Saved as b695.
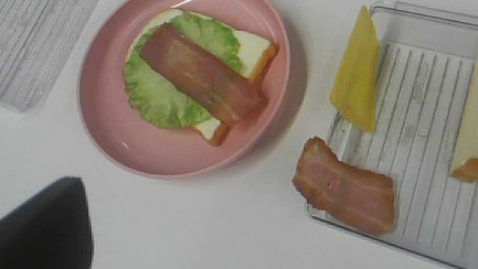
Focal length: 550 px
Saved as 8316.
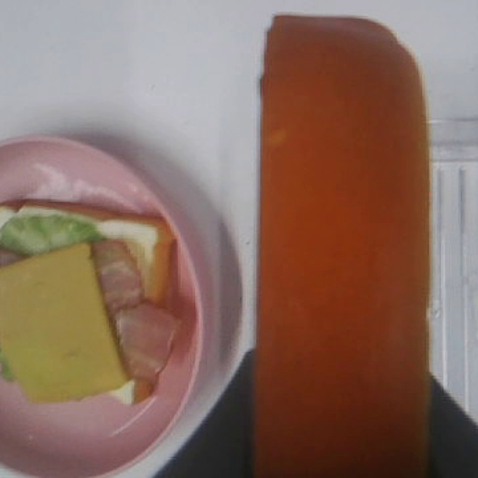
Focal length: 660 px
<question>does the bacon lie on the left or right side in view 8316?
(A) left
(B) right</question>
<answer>A</answer>
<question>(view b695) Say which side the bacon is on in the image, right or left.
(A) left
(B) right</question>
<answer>B</answer>
